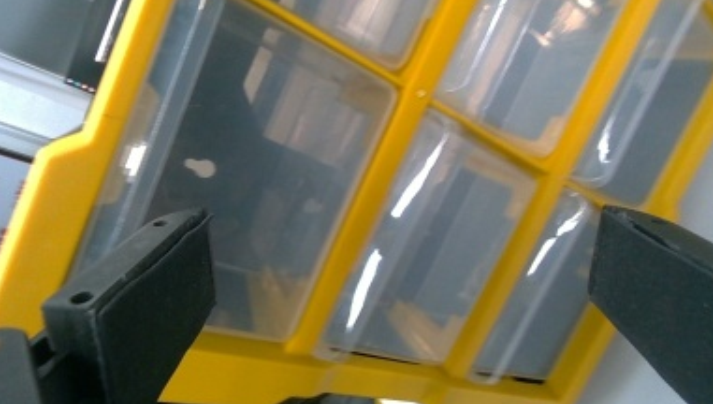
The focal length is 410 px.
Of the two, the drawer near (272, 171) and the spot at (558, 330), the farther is the spot at (558, 330).
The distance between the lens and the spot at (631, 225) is 82mm.
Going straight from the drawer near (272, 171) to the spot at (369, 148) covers 38mm.
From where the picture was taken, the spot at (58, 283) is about 120mm away.
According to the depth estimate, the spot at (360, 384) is 186mm from the camera.
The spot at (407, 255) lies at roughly 184mm from the camera.
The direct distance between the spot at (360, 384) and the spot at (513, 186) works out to 119mm.
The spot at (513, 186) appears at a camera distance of 198mm.
